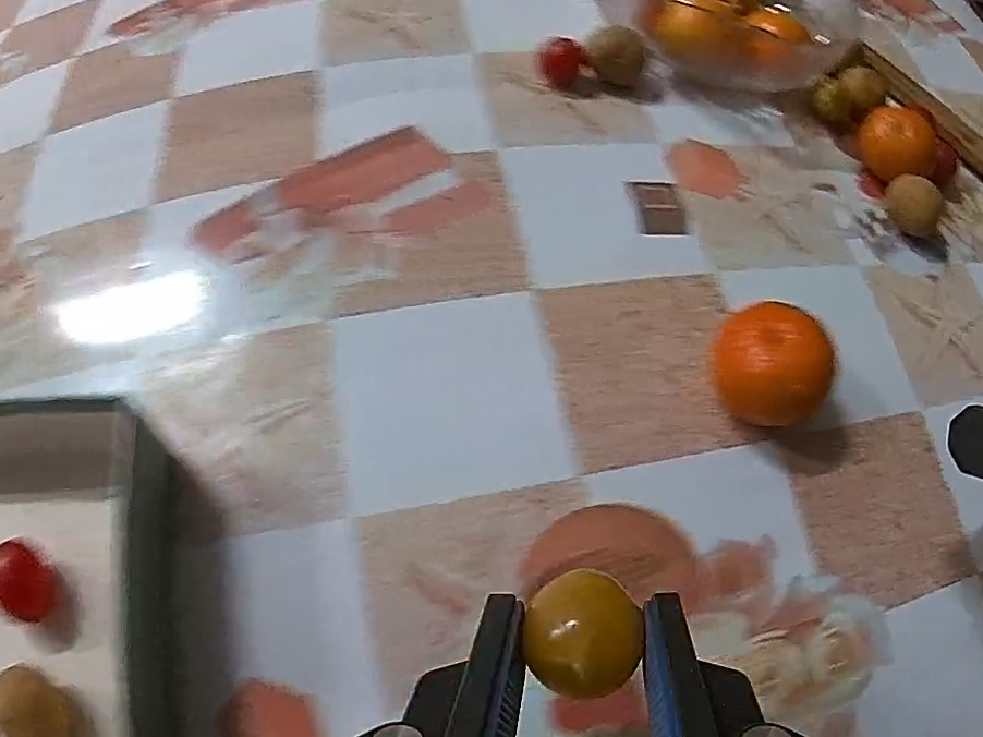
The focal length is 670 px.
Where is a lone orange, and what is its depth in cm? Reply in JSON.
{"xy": [772, 364], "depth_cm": 18.4}
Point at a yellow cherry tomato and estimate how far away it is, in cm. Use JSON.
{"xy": [583, 648], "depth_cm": 10.9}
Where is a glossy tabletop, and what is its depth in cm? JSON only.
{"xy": [403, 394], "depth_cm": 19.1}
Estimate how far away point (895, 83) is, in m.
0.289
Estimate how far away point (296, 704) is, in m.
0.155
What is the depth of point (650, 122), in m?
0.251
